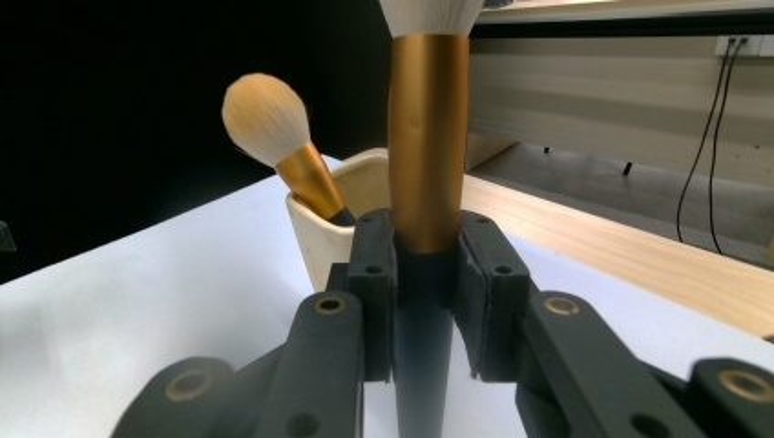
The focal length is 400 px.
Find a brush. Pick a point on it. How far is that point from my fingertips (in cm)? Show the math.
Where the fingertips would meet: pixel (417, 241), depth: about 11.2 cm
Brush: pixel (265, 112), depth: about 21.9 cm
Forward = object depth - fingertip depth = 21.9 - 11.2 = 10.7 cm
Right of the fingertips: about -7.6 cm
Down from the fingertips: about -6.5 cm
Straight-line distance = sqrt(forward^2 + right^2 + down^2) = sqrt(10.7^2 + (-7.6)^2 + (-6.5)^2) = 14.6 cm
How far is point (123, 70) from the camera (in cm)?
62.8
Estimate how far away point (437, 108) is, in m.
0.066
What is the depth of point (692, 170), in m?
1.173
